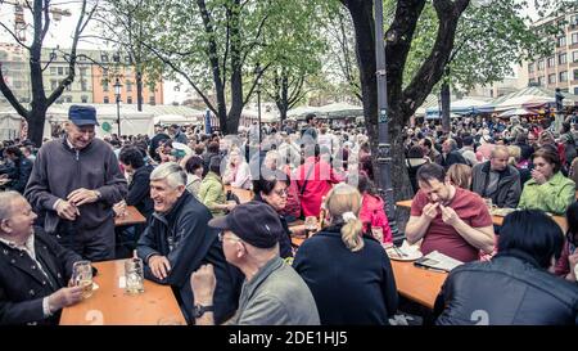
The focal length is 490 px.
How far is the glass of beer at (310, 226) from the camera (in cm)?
499.2
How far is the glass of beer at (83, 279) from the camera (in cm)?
326.2
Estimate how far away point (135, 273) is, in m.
3.365
